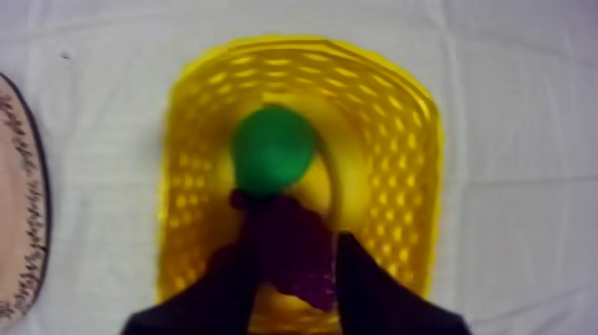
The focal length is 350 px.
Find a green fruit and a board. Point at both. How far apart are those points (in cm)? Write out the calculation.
Green fruit: pixel (274, 150), depth: about 24.4 cm
Board: pixel (17, 214), depth: about 25.2 cm
Gap in the image plane: about 27.2 cm
Depth gap = 25.2 - 24.4 = 0.8 cm
Total distance = sqrt(gap in the image plane^2 + depth gap^2) = sqrt(27.2^2 + 0.8^2) = 27.2 cm
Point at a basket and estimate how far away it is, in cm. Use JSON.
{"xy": [397, 88], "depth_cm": 22.8}
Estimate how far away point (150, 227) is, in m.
0.282
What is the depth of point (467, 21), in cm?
34.6
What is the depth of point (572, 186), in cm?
37.2
